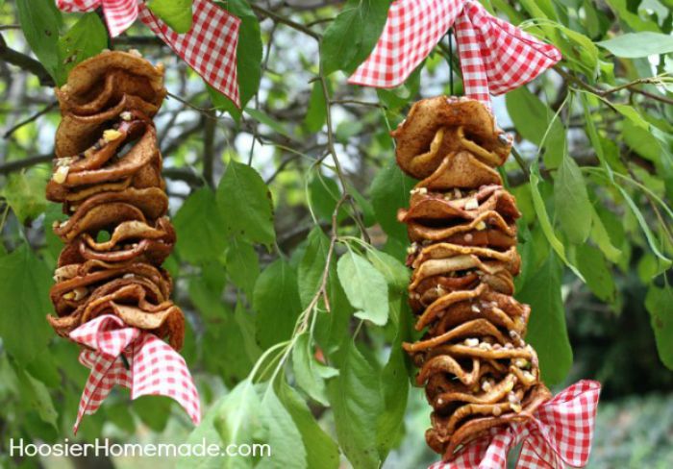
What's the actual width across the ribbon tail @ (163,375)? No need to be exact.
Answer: The ribbon tail @ (163,375) measures 4 cm across.
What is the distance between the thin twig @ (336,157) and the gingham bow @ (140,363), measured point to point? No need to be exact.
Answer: Going straight from the thin twig @ (336,157) to the gingham bow @ (140,363) covers 21 cm.
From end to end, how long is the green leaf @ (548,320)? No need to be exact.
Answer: The actual length of the green leaf @ (548,320) is close to 9 cm.
